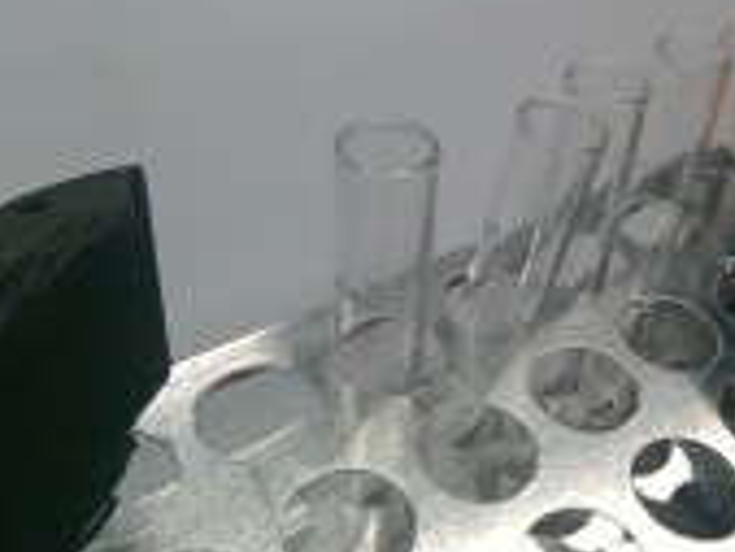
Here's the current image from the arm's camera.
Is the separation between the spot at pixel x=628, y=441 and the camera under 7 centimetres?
no
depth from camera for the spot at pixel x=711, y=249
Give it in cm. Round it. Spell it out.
nineteen centimetres
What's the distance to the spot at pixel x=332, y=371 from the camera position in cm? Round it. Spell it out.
sixteen centimetres
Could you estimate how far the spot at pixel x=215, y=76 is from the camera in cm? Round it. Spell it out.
thirty-five centimetres
